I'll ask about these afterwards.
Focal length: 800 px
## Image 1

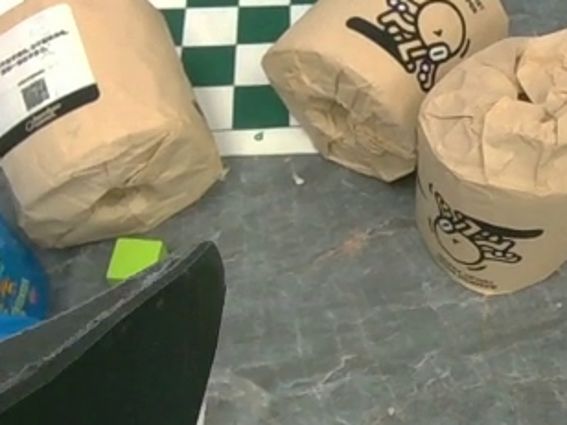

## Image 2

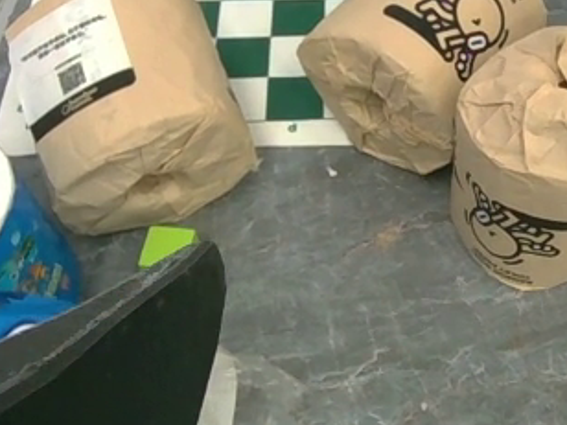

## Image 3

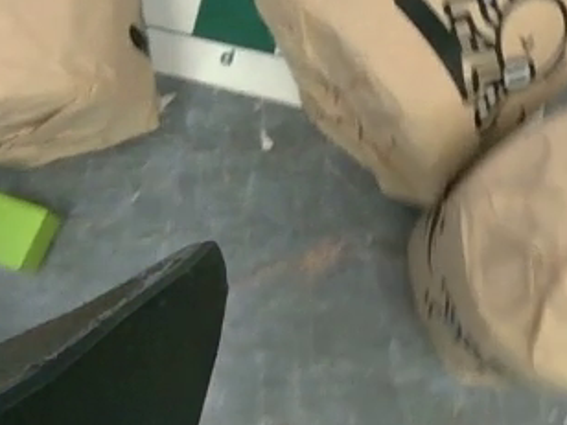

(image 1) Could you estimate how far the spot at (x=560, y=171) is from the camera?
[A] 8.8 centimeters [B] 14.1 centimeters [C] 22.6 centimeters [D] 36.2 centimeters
D
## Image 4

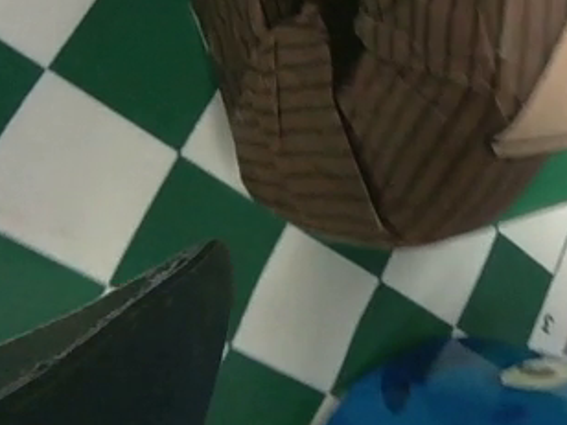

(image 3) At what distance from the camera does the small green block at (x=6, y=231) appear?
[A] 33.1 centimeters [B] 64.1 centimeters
A
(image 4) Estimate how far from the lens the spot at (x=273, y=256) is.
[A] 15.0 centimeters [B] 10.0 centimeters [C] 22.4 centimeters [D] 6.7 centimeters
C
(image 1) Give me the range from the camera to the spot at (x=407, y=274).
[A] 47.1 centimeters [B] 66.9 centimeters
A
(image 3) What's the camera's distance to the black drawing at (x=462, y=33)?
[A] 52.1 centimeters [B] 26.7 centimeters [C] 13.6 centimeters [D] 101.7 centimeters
B
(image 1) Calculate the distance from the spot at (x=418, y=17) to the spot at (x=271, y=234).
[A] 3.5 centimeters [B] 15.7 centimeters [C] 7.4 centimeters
B
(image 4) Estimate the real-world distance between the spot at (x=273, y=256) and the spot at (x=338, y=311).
2.7 centimeters
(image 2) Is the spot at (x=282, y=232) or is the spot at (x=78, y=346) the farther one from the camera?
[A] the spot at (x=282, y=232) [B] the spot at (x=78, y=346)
A
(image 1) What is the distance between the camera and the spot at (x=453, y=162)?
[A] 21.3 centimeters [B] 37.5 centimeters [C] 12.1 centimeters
B
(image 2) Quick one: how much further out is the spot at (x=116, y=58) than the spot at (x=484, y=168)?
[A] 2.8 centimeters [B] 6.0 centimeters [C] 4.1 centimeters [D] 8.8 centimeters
B
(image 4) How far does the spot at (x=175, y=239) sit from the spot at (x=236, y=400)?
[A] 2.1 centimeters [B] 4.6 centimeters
B
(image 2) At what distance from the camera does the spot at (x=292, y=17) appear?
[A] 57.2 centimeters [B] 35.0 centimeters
A
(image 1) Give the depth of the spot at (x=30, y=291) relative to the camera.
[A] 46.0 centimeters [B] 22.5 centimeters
A
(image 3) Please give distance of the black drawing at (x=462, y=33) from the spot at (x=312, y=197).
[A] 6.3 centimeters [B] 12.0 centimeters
B
